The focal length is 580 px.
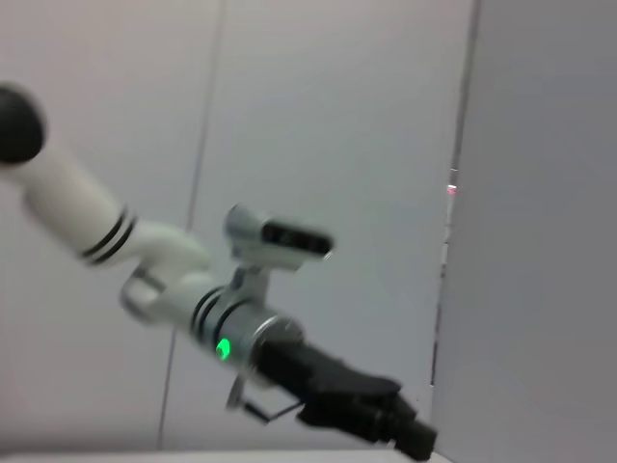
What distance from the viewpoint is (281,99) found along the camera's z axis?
0.879 m

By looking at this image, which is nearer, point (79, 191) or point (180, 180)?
point (79, 191)

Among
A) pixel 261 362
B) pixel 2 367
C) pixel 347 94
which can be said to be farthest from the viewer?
pixel 347 94

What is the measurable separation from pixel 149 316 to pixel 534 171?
0.590m

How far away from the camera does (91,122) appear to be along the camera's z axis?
0.793m

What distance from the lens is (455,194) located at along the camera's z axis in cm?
98.0

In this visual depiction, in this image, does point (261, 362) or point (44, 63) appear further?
point (44, 63)

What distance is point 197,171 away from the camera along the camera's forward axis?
840 millimetres

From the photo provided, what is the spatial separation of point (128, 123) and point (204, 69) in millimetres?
133

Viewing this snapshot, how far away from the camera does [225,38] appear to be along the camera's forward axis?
851 millimetres

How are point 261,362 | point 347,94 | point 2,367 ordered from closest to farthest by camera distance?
point 261,362 < point 2,367 < point 347,94

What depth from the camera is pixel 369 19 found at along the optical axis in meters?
0.924

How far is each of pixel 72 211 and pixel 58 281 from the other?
13.66 inches

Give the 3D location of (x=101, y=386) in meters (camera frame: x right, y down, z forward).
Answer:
(-0.289, 0.208, 0.797)

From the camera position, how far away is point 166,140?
0.825m

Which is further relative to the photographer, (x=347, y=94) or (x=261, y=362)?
(x=347, y=94)

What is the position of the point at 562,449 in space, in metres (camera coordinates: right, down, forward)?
(0.312, 0.272, 0.743)

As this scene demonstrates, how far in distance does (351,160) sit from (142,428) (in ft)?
1.630

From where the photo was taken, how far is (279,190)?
2.891 ft

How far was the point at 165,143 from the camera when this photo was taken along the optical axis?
2.705 ft

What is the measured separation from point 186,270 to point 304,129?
42.4 centimetres

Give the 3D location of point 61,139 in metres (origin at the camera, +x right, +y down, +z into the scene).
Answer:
(-0.336, -0.124, 0.781)

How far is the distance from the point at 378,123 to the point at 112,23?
41.3 centimetres
